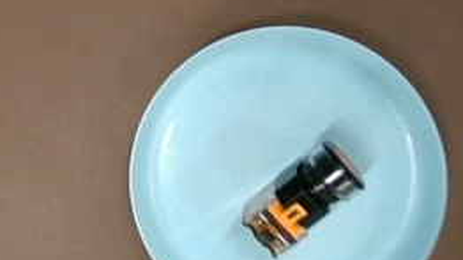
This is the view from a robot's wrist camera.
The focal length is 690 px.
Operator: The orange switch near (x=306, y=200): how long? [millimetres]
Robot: 69 mm
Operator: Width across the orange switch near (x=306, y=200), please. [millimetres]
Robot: 30 mm
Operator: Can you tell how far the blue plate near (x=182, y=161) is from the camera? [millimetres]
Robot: 425 mm
